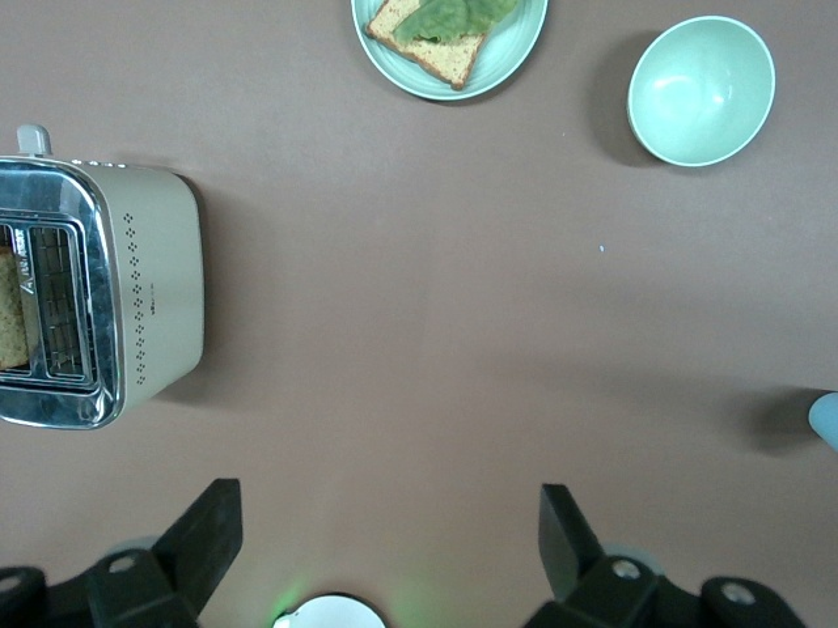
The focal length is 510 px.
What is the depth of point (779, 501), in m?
0.631
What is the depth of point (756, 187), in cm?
54.9
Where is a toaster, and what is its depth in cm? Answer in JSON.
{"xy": [100, 236], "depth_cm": 44.0}
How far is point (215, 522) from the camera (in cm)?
13.3
